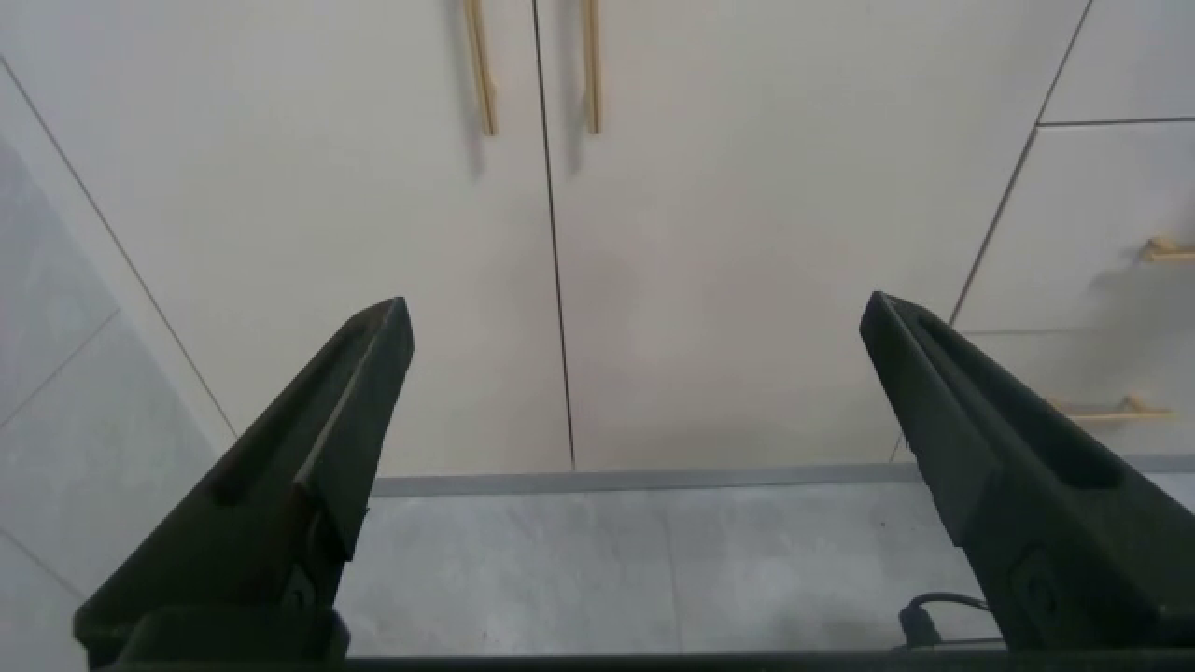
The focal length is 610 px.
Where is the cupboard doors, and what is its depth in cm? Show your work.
Position in the image: (747, 245)
Endpoints: (561, 234), (981, 234)
Size in the image = 981 - 561 = 420 px
True size ≈ 39.7 cm
Distance = focal length × true size / size in the image = 610 × 39.7 / 420 = 57.7 cm
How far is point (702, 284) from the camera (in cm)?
59.8
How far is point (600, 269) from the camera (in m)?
0.58
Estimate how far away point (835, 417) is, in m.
0.73
